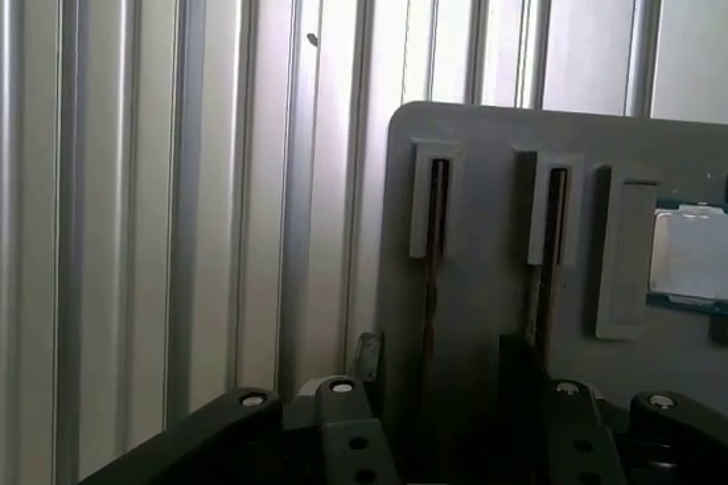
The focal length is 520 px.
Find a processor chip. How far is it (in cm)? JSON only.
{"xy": [704, 247], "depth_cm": 17.3}
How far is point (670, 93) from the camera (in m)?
0.184
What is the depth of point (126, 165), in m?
0.183
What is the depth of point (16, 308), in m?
0.187
